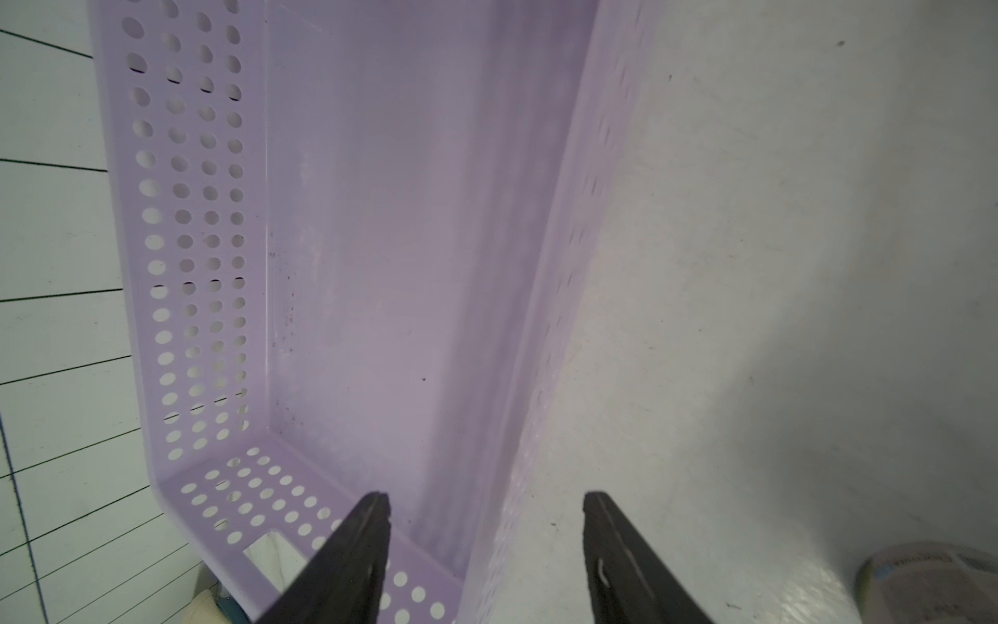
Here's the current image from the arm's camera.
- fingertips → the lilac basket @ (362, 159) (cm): 17.7
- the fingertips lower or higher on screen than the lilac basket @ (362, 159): lower
